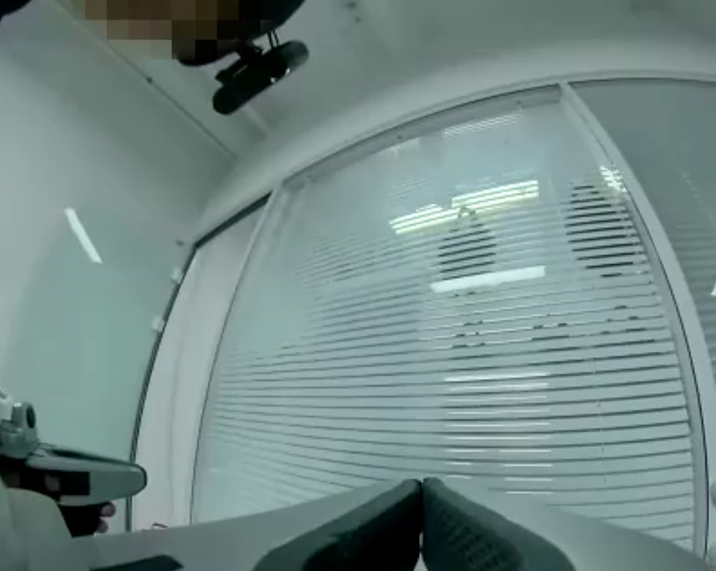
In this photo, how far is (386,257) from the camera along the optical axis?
766 mm

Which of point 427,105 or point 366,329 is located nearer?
point 366,329

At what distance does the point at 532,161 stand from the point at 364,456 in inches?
34.48

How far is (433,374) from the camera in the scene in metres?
0.505

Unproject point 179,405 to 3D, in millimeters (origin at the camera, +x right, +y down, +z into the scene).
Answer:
(-938, 563, 1249)

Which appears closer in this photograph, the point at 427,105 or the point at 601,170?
the point at 601,170

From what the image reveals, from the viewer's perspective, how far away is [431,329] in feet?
1.851

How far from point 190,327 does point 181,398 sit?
0.413 metres

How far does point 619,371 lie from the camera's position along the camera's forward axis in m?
0.307

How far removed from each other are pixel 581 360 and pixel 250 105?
3042 mm

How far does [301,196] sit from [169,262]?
50.93 inches

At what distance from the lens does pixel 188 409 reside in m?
1.170

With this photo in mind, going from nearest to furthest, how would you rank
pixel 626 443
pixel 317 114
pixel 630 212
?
pixel 626 443, pixel 630 212, pixel 317 114

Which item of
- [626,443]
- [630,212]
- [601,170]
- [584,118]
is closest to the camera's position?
[626,443]

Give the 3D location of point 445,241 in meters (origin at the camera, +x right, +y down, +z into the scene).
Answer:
(0.217, -0.117, 0.677)

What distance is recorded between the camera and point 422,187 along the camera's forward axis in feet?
2.813

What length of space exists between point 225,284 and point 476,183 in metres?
1.291

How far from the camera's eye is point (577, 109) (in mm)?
664

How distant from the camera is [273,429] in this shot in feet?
2.210

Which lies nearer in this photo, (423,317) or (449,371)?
(449,371)

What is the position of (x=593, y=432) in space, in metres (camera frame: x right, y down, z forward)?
(0.361, 0.219, 0.284)

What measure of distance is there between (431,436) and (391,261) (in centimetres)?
46.3

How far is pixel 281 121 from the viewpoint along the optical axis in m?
2.558
